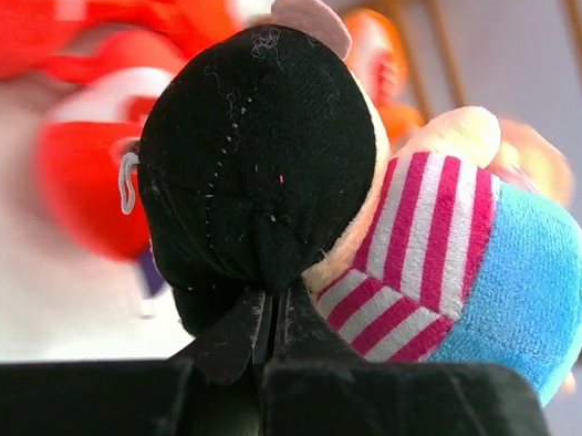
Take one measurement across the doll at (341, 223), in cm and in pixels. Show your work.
Real size ~ 13.7 cm
Edges: (156, 103), (568, 371)
Apparent size = sqrt((568 - 156)**2 + (371 - 103)**2) = 491 px
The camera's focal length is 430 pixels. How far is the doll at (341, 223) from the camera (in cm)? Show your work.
Depth = focal length * real size / apparent size = 430 * 13.7 / 491 = 12.0 cm
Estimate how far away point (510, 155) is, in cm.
41.6
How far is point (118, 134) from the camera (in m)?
0.244
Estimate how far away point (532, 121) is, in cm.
52.8
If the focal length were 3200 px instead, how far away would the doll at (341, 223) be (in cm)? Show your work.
Depth = focal length * real size / apparent size = 3200 * 13.7 / 491 = 89.3 cm
